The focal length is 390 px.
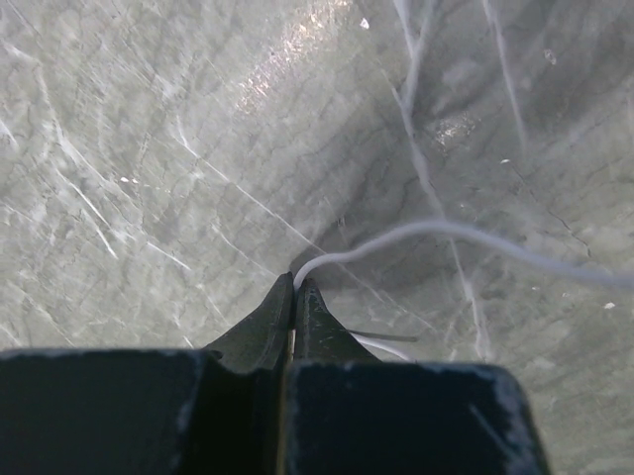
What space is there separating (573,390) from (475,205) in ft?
0.317

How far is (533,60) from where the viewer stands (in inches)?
4.07

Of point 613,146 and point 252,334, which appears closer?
point 252,334

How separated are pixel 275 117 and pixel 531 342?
0.128 meters

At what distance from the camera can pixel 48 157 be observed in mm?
148

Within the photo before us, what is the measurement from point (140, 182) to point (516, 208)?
133 mm

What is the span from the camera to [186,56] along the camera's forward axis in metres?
0.119

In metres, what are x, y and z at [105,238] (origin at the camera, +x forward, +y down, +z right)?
(0.163, 0.000, -0.089)

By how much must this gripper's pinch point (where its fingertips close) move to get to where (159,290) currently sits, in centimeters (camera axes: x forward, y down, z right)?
(2.3, 0.5, -6.4)

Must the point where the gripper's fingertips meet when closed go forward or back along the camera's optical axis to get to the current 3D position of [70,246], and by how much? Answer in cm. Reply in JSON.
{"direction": "forward", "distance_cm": 2.0}

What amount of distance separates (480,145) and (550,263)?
0.164ft

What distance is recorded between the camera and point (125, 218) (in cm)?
15.5

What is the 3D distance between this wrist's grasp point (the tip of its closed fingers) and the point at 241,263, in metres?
0.026

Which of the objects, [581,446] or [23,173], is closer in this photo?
[23,173]

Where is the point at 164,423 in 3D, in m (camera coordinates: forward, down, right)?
(0.031, 0.015, -0.012)

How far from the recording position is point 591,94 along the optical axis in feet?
0.343

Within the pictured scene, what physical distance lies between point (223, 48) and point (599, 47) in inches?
4.06

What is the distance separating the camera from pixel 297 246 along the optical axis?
0.483ft

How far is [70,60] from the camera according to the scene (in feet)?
0.416

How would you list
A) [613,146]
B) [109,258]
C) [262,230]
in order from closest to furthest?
[613,146]
[262,230]
[109,258]

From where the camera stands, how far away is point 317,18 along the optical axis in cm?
10.8

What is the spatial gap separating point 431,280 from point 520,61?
0.076 m

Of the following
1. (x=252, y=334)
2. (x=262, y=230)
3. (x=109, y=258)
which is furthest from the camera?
(x=109, y=258)

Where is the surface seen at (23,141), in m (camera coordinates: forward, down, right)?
(0.146, -0.038, -0.111)

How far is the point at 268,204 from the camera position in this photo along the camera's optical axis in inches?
5.53

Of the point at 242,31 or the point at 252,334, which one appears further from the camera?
the point at 242,31

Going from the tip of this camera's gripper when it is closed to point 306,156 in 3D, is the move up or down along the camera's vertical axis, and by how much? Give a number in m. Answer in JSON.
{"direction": "up", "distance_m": 0.045}
